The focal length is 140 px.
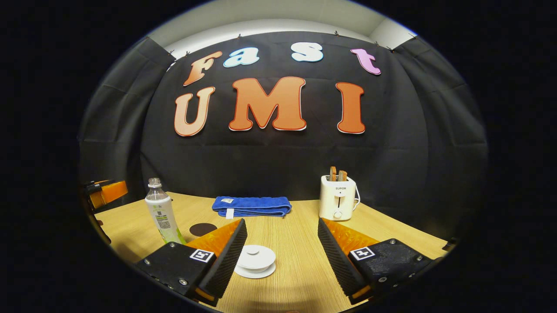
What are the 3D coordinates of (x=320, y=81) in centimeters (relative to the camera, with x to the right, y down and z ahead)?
(21.5, -46.5, 58.8)

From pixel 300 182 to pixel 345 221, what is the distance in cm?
31.8

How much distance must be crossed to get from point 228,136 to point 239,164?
0.543ft

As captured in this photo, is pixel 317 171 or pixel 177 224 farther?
pixel 317 171

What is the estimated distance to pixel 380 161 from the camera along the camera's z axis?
0.62 meters

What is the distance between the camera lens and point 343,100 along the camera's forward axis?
1.935ft

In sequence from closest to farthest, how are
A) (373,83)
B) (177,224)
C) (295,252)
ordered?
(295,252)
(177,224)
(373,83)

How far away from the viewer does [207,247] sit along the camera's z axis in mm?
78

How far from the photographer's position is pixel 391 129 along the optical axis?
1.837 feet

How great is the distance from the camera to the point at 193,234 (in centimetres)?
30.2

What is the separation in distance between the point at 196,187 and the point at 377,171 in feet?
3.29

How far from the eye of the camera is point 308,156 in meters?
0.65

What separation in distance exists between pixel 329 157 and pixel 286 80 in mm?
490

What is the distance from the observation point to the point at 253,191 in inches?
27.13

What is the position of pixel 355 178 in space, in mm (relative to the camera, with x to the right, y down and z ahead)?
(406, 104, 654)

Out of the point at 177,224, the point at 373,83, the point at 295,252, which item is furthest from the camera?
the point at 373,83

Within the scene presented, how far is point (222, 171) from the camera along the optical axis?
0.67 m

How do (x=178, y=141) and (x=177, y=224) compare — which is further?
(x=178, y=141)

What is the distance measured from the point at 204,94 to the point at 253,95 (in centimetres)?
28.6

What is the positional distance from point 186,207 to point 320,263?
60.1 cm

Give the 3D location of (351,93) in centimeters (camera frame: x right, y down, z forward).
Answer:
(38.1, -39.6, 57.8)

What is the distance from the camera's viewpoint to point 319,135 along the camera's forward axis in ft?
2.08

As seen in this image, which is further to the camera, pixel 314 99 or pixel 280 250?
pixel 314 99
